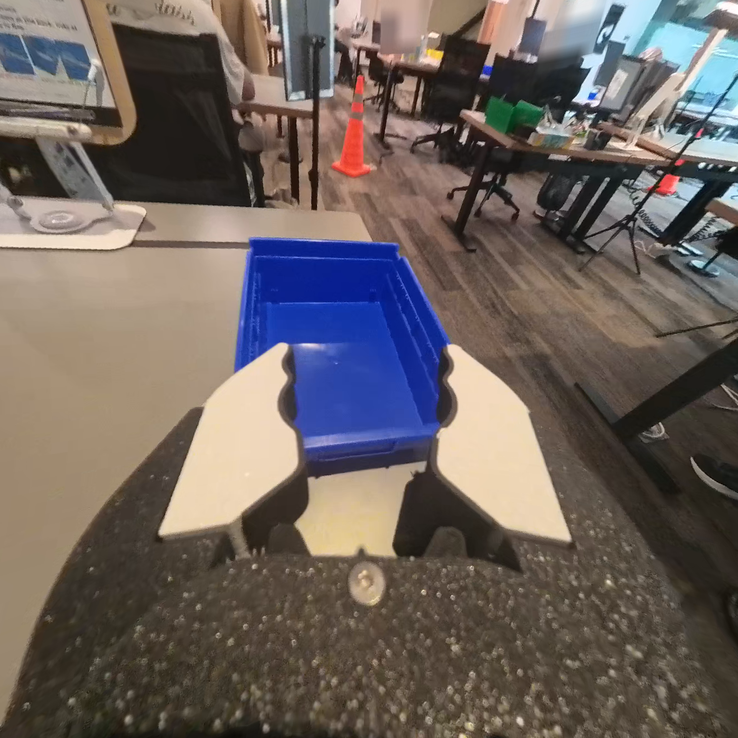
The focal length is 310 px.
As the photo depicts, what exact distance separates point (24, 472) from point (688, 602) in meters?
1.633

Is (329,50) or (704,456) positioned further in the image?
(704,456)

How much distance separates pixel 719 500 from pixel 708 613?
49.4 centimetres

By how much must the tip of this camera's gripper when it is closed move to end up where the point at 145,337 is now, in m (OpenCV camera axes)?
(-0.294, -0.032, 0.264)

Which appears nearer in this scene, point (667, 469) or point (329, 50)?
point (329, 50)

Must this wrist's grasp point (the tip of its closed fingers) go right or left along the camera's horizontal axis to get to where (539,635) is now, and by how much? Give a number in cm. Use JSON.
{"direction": "right", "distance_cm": 2.4}

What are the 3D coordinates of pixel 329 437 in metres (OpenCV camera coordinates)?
(-0.037, 0.065, 0.293)

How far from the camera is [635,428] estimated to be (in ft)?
4.287

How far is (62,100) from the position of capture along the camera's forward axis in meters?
0.412

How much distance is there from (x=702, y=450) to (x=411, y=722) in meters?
2.052

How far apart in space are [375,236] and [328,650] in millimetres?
2456

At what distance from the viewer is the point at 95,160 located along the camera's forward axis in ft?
3.263

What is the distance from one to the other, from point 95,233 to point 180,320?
28.4 cm

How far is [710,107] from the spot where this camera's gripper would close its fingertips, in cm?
673.0

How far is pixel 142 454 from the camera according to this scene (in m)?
0.310

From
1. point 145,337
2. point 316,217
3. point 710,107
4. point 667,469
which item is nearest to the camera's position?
point 145,337

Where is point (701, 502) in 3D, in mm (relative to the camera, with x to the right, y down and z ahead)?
(1306, 525, 1217)

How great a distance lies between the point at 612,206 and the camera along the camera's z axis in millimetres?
3533

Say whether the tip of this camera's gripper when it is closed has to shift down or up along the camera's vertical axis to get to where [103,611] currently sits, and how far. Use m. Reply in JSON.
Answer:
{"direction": "down", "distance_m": 0.047}

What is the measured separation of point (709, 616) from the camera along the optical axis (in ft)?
3.157

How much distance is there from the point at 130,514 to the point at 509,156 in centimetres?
270.5

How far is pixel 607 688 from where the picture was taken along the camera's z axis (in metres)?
0.040

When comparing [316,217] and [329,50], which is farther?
[329,50]

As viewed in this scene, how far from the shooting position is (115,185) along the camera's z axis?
1069mm

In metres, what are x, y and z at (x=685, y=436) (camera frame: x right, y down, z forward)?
(1.475, 0.312, 1.442)

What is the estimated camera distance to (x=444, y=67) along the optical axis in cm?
323.4

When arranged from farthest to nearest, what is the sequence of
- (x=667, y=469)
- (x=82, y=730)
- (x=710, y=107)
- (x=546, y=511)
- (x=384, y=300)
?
1. (x=710, y=107)
2. (x=667, y=469)
3. (x=384, y=300)
4. (x=546, y=511)
5. (x=82, y=730)
